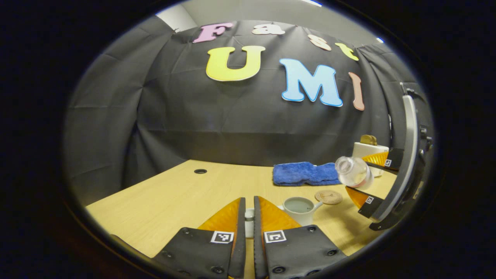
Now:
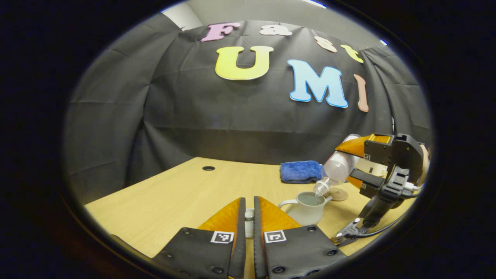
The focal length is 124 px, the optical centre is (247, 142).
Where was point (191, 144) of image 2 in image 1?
[184, 147]
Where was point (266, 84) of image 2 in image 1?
[257, 85]
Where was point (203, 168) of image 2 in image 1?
[195, 171]
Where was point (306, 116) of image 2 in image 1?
[299, 116]
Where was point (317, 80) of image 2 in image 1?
[311, 79]
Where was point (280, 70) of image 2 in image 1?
[272, 70]
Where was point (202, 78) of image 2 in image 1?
[193, 80]
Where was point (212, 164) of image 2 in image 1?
[205, 167]
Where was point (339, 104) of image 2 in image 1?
[334, 103]
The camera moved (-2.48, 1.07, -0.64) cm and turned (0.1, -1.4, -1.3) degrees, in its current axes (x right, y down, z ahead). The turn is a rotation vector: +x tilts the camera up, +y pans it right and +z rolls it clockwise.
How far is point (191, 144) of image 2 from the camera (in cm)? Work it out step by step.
In image 1: (184, 147)
Lens distortion: too large to triangulate
Depth: about 64.9 cm
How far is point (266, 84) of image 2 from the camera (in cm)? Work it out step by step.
In image 1: (257, 85)
Lens distortion: too large to triangulate
Depth: about 58.1 cm
